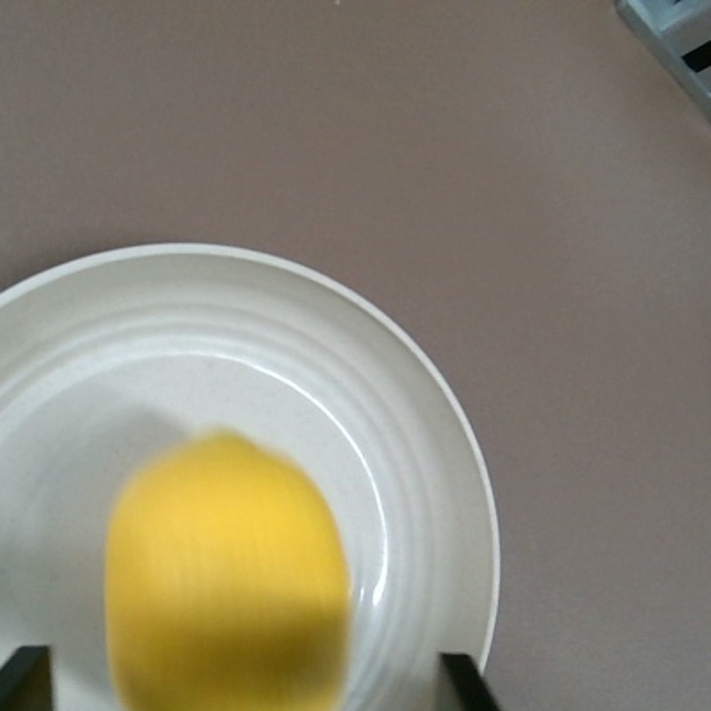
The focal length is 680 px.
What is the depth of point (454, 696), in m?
0.132
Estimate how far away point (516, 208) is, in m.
0.261
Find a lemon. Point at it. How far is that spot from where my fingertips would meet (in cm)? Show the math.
Where the fingertips would meet: at (246, 687), depth ≈ 16.4 cm
Lemon: at (226, 579), depth ≈ 15.5 cm
Forward = object depth - fingertip depth = 15.5 - 16.4 = -0.9 cm
Right of the fingertips ≈ -0.4 cm
Down from the fingertips ≈ -2.8 cm
Distance = √(forward² + right² + down²) = √((-0.9)² + (-0.4)² + (-2.8)²) = 3.0 cm
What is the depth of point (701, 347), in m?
0.298
